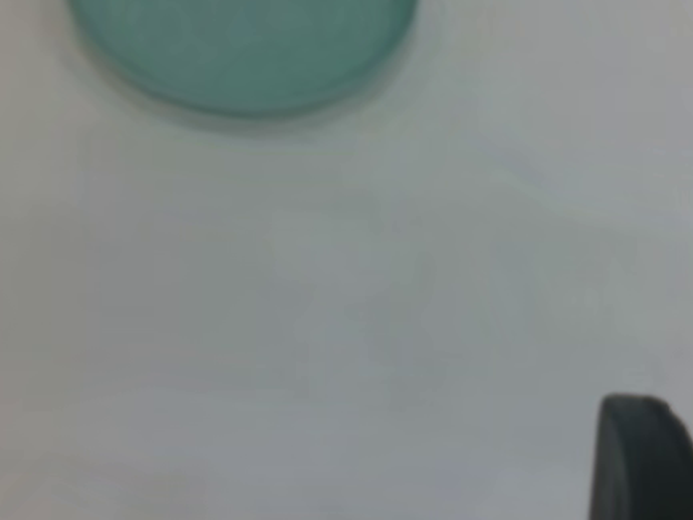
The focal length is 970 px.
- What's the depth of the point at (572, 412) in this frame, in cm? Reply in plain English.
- The range from the camera to the point at (572, 412) is 46.8 cm.
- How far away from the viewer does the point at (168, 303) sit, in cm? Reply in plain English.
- From the viewpoint of this photo, the point at (168, 303) is 47.8 cm away.
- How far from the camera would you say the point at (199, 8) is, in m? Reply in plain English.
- Seen from the camera, the point at (199, 8) lies at a depth of 0.567 m.
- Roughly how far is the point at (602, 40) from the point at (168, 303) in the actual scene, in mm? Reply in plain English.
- The point at (602, 40) and the point at (168, 303) sit about 307 mm from each other.
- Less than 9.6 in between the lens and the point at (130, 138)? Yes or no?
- No
